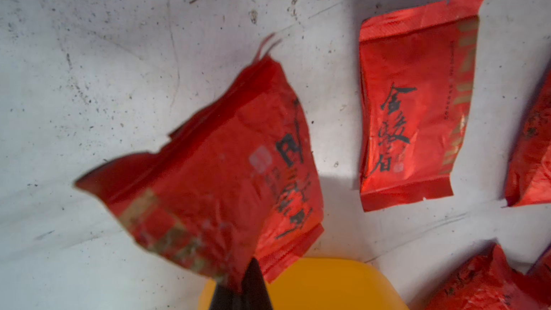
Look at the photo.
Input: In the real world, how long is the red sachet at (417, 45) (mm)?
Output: 105
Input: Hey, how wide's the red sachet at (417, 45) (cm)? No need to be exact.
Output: 5
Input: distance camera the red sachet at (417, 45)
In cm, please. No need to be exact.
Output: 11
